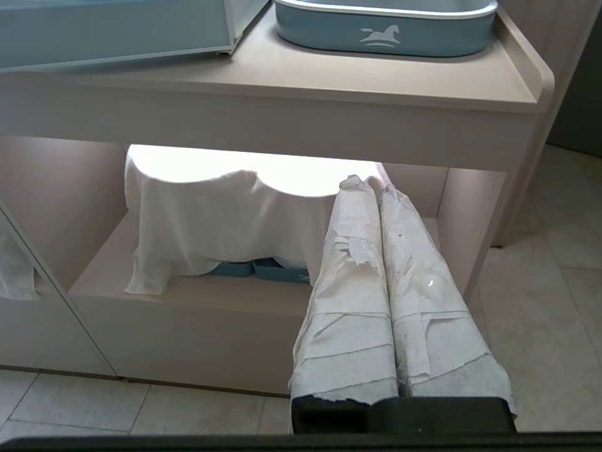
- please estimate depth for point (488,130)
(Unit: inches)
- That's 19.7 inches.
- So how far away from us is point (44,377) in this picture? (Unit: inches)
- It's 48.6 inches away.
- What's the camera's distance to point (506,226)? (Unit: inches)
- The camera is 56.3 inches from point (506,226).
